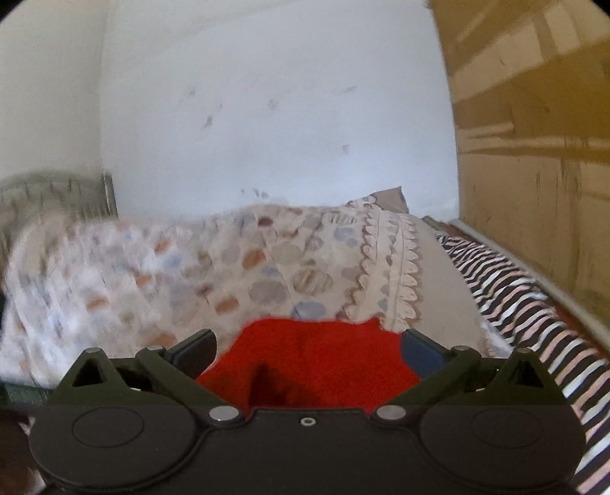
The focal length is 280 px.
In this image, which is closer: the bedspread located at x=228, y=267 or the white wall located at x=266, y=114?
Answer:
Depth-wise, of the bedspread located at x=228, y=267 and the white wall located at x=266, y=114, the nearer is the bedspread.
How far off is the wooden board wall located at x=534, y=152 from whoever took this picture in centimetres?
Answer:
The wooden board wall located at x=534, y=152 has a depth from the camera of 61.2 cm.
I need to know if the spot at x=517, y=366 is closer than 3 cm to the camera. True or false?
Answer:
false
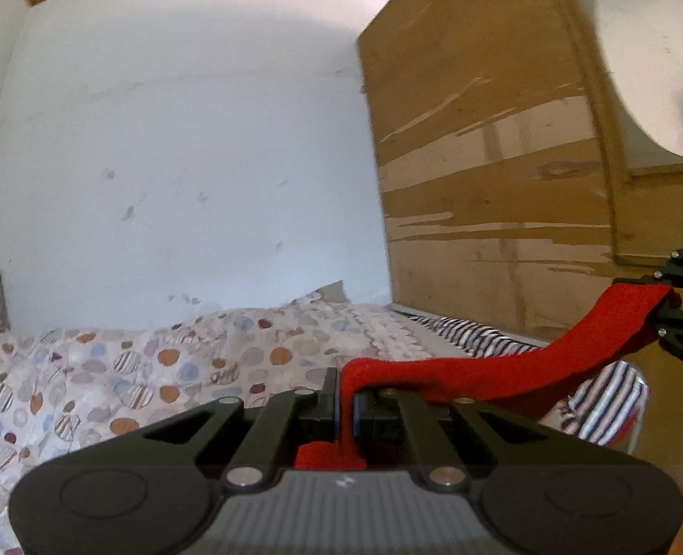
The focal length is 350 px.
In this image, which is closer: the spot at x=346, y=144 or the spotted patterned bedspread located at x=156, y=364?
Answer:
Depth-wise, of the spot at x=346, y=144 and the spotted patterned bedspread located at x=156, y=364, the nearer is the spotted patterned bedspread located at x=156, y=364.
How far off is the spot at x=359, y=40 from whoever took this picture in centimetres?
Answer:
The spot at x=359, y=40 has a depth from the camera of 183.3 cm.
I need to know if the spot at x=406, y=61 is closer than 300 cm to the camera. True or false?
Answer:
true
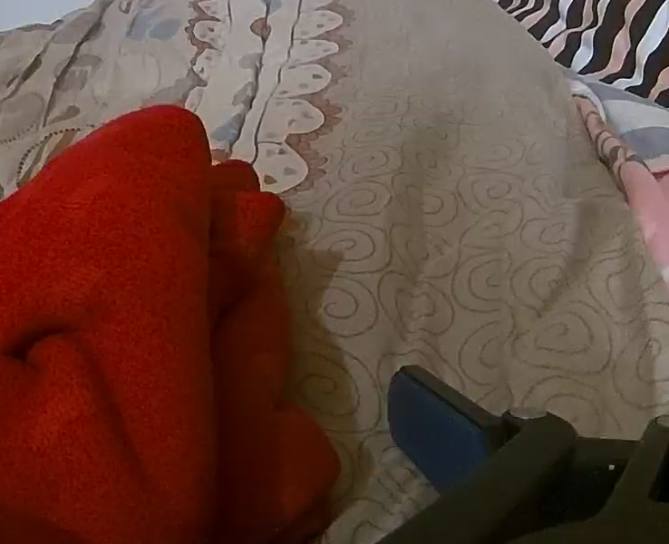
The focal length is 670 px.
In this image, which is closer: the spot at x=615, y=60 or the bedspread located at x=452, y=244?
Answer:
Depth-wise, of the spot at x=615, y=60 and the bedspread located at x=452, y=244, the nearer is the bedspread located at x=452, y=244.
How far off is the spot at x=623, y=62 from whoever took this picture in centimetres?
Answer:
The spot at x=623, y=62 has a depth from the camera of 36.4 cm.
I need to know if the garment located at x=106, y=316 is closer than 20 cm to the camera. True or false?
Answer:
true
